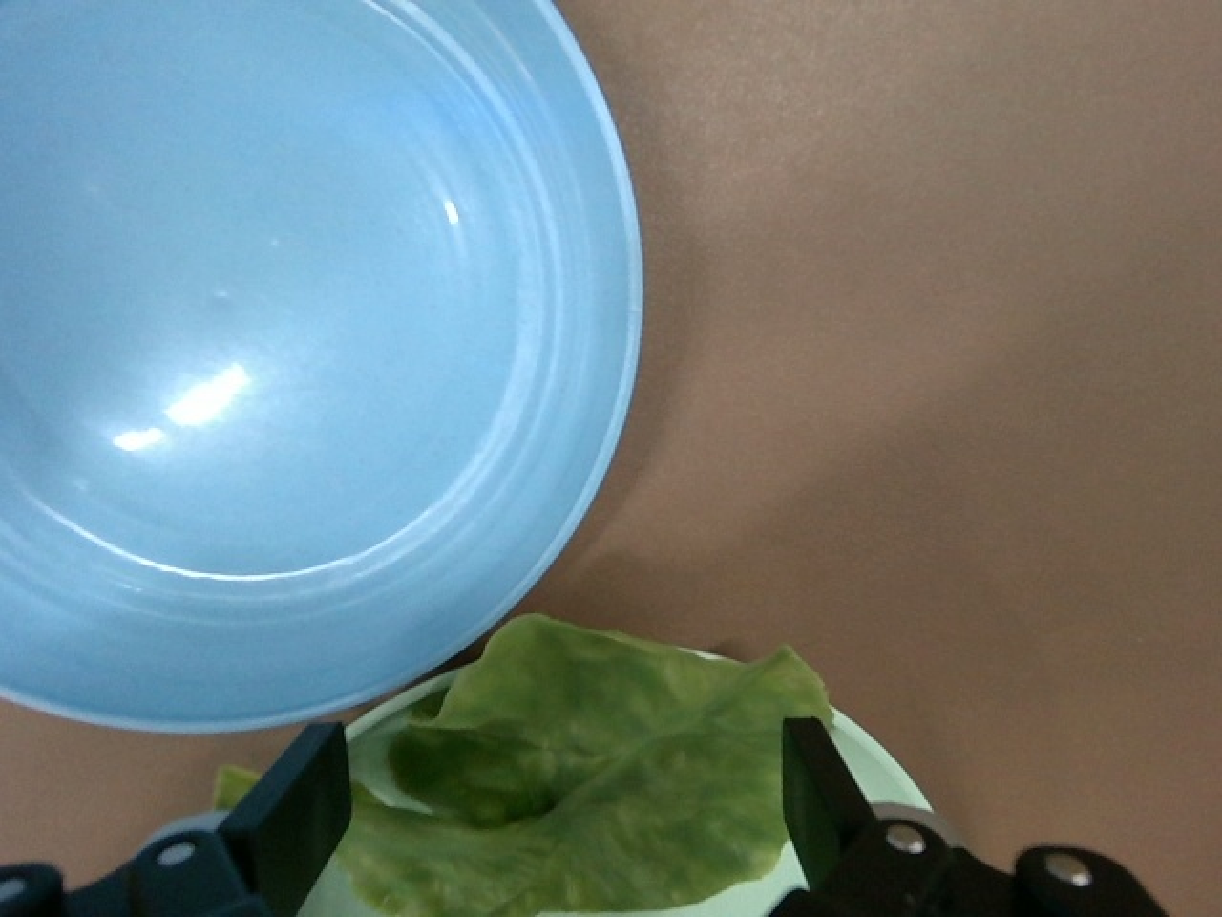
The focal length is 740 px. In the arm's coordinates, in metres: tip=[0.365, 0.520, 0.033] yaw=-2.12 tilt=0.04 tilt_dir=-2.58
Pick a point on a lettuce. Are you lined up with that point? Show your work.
Lettuce: pixel (590, 765)
Spot straight below the gripper: (567, 716)
Error right in the picture ≈ 0.005 m
Error up in the picture ≈ -0.017 m
Picture right, in the arm's axes = (cos(yaw), sin(yaw)) = (cos(-2.12), sin(-2.12)) = (-0.522, -0.853)
Picture up, in the arm's axes = (-sin(yaw), cos(yaw)) = (0.853, -0.522)
Move = error right × picture right + error up × picture up = 0.005 × (-0.522, -0.853) + (-0.017) × (0.853, -0.522) = (-0.017, 0.005) m
Target = tip + move = (0.365, 0.520) + (-0.017, 0.005) = (0.348, 0.525) m
Distance to move = √((-0.017)² + 0.005²) = 0.018 m
Lined up (within 0.02 m)? 0.018 < 0.02, so yes
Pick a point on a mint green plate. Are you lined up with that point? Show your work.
Mint green plate: pixel (875, 768)
Spot straight below the gripper: (567, 716)
Error right in the picture ≈ 0.076 m
Error up in the picture ≈ -0.018 m
Picture right, in the arm's axes = (cos(yaw), sin(yaw)) = (cos(-2.12), sin(-2.12)) = (-0.522, -0.853)
Picture up, in the arm's axes = (-sin(yaw), cos(yaw)) = (0.853, -0.522)
Move = error right × picture right + error up × picture up = 0.076 × (-0.522, -0.853) + (-0.018) × (0.853, -0.522) = (-0.055, -0.055) m
Target = tip + move = (0.365, 0.520) + (-0.055, -0.055) = (0.310, 0.465) m
Distance to move = √((-0.055)² + (-0.055)²) = 0.078 m
Lined up (within 0.02 m)? 0.078 ≥ 0.02, so no
